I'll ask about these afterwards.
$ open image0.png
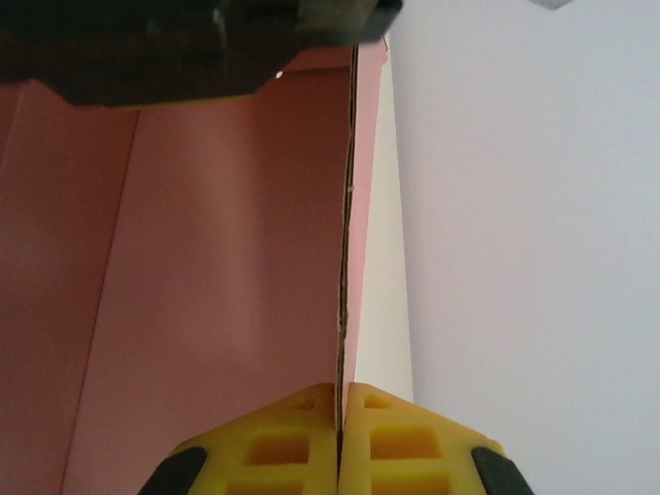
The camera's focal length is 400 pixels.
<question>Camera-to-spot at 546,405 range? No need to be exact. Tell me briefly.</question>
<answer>Somewhere near 52 centimeters.</answer>
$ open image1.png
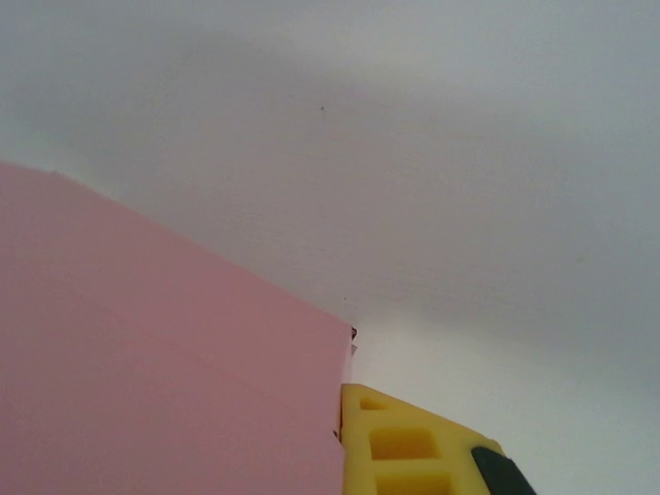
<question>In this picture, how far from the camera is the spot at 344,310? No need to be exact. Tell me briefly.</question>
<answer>Estimated at 20 centimeters.</answer>
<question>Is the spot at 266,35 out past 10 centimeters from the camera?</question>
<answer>yep</answer>
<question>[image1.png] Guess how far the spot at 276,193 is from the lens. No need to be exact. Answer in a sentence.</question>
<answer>I'd say 22 centimeters.</answer>
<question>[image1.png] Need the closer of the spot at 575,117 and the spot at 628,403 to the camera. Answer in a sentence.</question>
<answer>The spot at 628,403 sits closer.</answer>
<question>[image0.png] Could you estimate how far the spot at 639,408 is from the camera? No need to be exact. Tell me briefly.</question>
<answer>About 47 centimeters from the camera.</answer>
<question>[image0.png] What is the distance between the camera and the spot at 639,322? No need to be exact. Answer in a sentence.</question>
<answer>It's 45 centimeters away.</answer>
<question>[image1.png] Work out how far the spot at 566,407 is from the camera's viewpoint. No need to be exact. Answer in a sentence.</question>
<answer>I'd say 18 centimeters.</answer>
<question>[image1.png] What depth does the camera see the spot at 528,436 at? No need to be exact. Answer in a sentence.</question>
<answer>I'd say 18 centimeters.</answer>
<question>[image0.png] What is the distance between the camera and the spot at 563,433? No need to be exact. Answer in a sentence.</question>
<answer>It's roughly 52 centimeters from the lens.</answer>
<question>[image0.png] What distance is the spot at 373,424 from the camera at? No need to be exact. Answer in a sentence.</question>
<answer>That's 7 centimeters.</answer>
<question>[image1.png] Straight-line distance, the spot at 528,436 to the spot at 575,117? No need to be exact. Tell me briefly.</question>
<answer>Looks like 17 centimeters.</answer>
